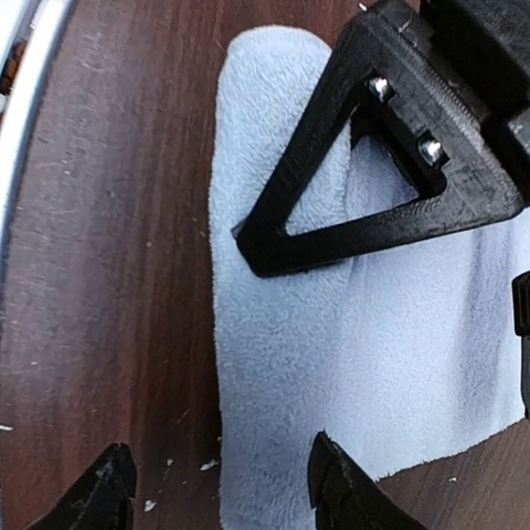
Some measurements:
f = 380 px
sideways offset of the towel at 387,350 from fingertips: right: 0.07 m
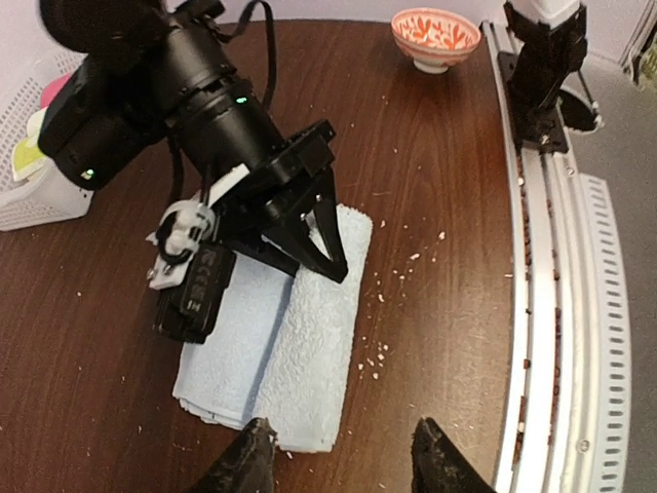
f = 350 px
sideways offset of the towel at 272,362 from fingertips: left: 0.04 m
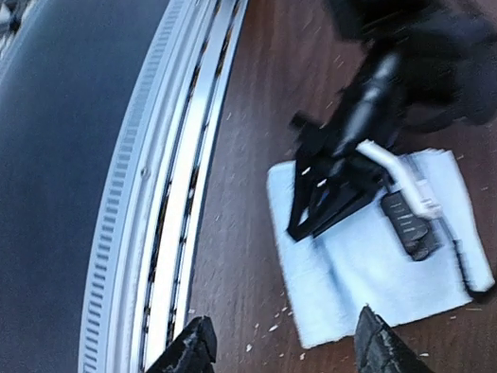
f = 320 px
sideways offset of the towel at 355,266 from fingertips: right: 0.07 m
